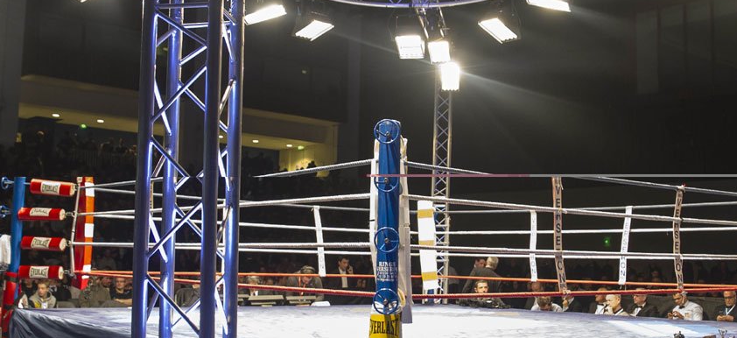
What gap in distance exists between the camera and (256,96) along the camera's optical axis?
48.7 ft

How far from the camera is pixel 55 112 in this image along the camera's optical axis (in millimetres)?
13693

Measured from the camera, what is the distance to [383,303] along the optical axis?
2605 mm

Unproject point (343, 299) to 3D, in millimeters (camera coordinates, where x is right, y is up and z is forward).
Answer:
(-327, -1720, 9935)

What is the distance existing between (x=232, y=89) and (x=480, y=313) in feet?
8.93

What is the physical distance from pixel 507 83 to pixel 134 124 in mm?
7307

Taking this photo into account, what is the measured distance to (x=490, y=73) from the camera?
41.8ft

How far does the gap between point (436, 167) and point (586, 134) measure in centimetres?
862

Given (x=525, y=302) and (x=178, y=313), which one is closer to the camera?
(x=178, y=313)

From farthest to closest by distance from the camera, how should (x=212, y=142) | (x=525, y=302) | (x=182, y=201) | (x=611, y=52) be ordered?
(x=611, y=52) → (x=182, y=201) → (x=525, y=302) → (x=212, y=142)

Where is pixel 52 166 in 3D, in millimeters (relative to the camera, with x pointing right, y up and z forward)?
(-4618, 33, 11103)

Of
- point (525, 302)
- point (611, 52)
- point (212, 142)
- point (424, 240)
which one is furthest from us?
point (611, 52)

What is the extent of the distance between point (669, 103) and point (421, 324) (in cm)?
834

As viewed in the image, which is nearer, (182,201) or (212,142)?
(212,142)

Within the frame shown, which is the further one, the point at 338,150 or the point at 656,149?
the point at 338,150

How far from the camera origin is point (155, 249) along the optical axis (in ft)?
9.18

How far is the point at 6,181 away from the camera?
177 inches

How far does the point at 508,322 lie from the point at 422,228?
2.74 ft

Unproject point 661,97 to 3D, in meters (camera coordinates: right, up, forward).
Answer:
(4.32, 1.05, 11.04)

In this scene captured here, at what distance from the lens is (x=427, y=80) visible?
1377 cm

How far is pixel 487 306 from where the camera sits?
20.1ft

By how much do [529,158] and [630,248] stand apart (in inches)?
85.3

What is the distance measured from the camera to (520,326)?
3.93m
